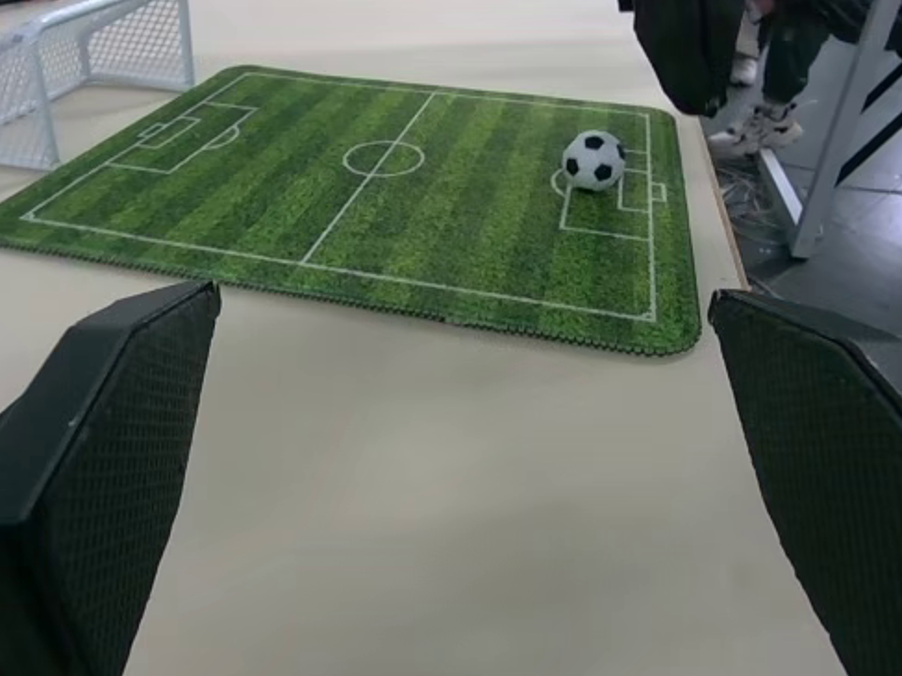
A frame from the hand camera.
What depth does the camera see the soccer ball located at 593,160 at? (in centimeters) About 26.6 centimeters.
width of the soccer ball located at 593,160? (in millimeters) I'd estimate 23 millimeters.
